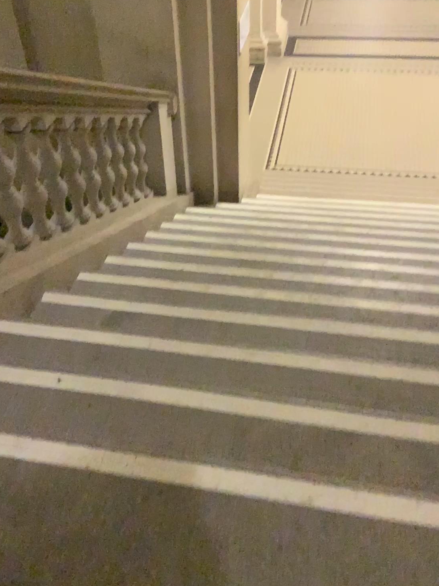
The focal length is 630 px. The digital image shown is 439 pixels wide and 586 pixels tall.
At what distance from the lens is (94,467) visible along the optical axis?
4.43ft

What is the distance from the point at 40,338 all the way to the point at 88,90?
4.23 feet

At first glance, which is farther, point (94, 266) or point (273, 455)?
point (94, 266)

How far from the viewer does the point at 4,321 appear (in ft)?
7.03

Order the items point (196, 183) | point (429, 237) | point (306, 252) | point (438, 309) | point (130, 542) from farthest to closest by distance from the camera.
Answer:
point (196, 183)
point (429, 237)
point (306, 252)
point (438, 309)
point (130, 542)

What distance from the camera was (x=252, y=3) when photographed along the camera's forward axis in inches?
186

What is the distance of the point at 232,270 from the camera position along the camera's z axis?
3.05 metres

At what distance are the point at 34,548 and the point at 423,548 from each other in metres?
0.74

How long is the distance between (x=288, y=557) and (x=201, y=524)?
0.58 feet

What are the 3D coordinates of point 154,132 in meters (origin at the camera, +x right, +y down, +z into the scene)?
(-0.42, -1.05, 4.09)

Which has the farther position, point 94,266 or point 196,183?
point 196,183

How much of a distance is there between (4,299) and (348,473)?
4.41ft

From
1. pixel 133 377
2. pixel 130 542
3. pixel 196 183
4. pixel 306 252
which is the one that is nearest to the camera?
pixel 130 542

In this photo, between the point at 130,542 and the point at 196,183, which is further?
the point at 196,183

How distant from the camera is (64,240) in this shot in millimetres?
2870

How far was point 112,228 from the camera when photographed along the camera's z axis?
10.8 feet

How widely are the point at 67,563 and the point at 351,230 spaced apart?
3.22 meters

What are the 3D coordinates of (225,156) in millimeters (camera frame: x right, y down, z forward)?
(51, -1072, 4954)

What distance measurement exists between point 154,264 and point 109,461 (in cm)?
184

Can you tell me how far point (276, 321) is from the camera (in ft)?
7.83

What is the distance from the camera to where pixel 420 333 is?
2285 mm

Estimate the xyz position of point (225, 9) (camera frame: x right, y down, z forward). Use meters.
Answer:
(0.05, -1.94, 4.29)

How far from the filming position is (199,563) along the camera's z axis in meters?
1.20
